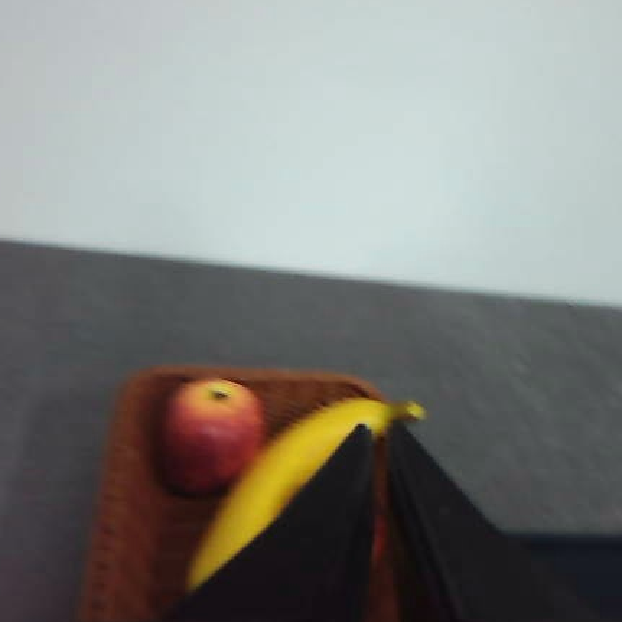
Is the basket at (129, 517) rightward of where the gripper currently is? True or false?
False.
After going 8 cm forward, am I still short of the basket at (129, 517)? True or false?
True.
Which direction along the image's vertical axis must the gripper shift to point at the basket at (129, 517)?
The gripper should go down.
